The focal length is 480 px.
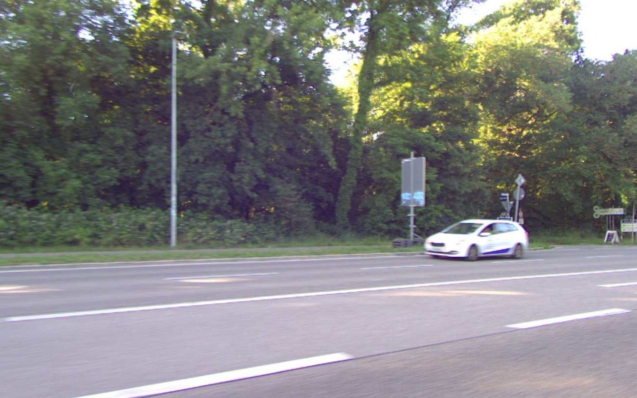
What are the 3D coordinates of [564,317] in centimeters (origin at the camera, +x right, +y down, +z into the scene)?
(359, 169, 760)

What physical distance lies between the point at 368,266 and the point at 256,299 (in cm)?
638

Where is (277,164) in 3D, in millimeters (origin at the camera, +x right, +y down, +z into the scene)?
(-2331, -1822, 26492)

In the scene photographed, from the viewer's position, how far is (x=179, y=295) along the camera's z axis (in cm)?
836

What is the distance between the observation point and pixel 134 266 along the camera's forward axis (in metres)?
12.7

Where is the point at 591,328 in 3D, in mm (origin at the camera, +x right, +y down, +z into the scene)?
(3654, 1685, 6988)

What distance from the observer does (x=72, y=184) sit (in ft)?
61.5

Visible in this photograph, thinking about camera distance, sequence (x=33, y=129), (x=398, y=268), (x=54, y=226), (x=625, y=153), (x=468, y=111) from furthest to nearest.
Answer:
(x=625, y=153), (x=468, y=111), (x=33, y=129), (x=54, y=226), (x=398, y=268)

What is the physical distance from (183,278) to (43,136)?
14.7m

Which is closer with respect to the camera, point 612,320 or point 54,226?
point 612,320

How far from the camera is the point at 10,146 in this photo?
17.5 m

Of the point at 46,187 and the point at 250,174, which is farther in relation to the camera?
the point at 250,174

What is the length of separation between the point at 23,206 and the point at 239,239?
9060mm

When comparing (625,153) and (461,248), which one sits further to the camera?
(625,153)

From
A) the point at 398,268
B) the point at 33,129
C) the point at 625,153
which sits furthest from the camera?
the point at 625,153

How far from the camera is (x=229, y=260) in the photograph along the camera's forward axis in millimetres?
14861

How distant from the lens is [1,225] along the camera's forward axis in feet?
52.3

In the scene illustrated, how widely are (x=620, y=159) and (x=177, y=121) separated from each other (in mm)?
33504

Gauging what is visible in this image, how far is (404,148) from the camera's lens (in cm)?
2722

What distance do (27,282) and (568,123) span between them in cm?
3794

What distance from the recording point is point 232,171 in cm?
2337

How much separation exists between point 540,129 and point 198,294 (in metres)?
36.0

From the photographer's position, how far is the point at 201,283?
10087 millimetres
